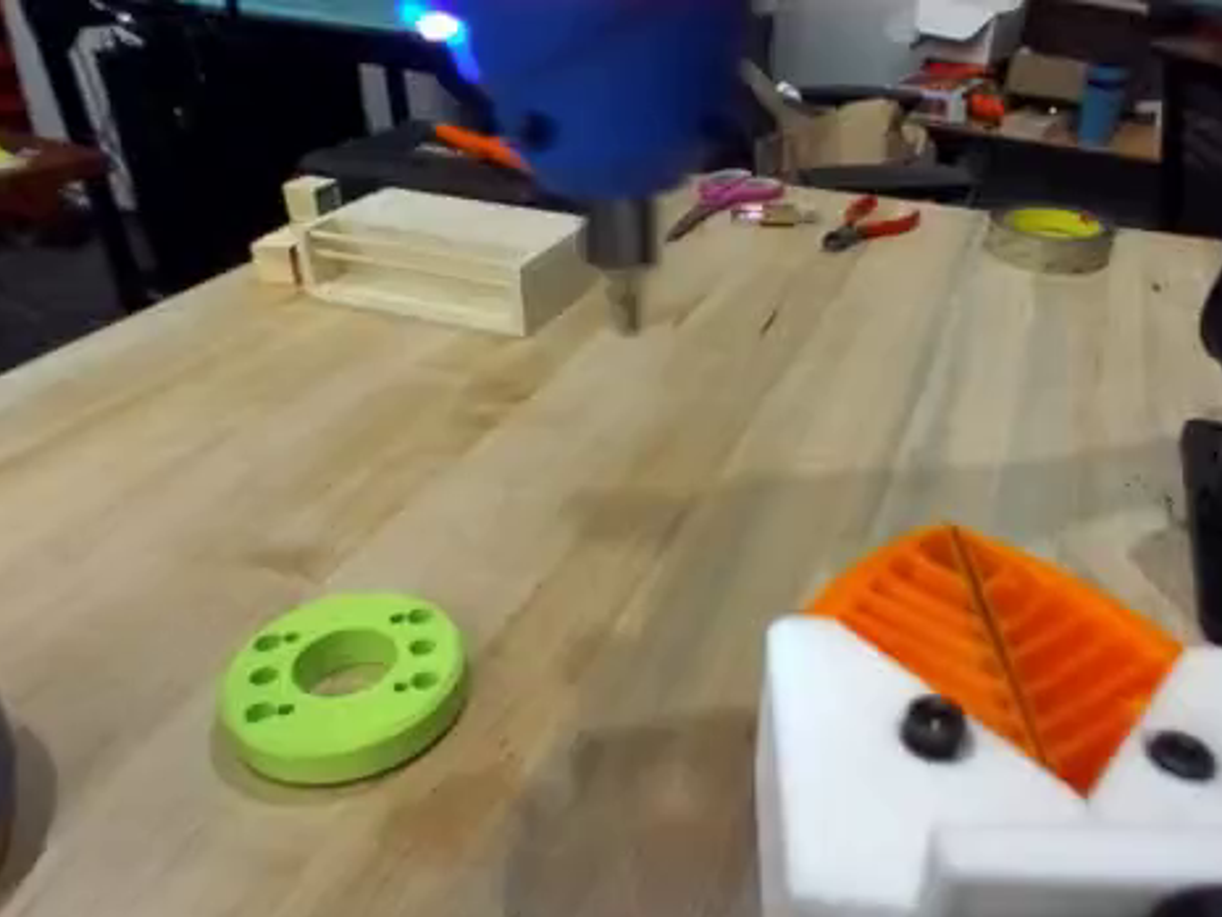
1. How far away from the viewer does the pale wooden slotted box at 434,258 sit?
67.0 centimetres
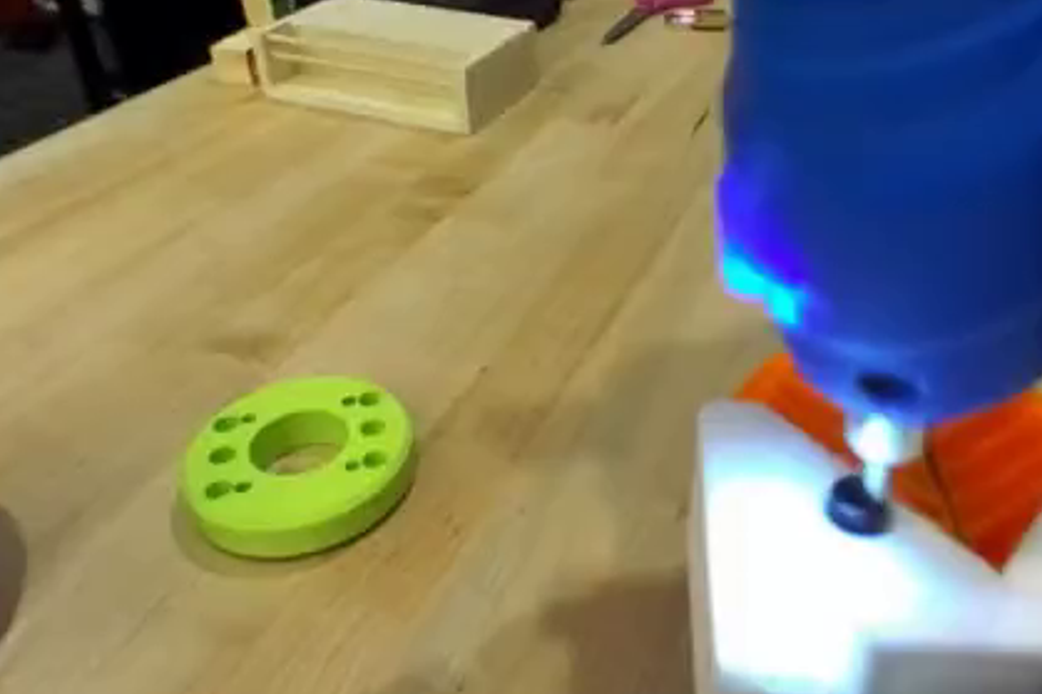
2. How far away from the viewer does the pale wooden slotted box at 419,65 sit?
66.0 centimetres
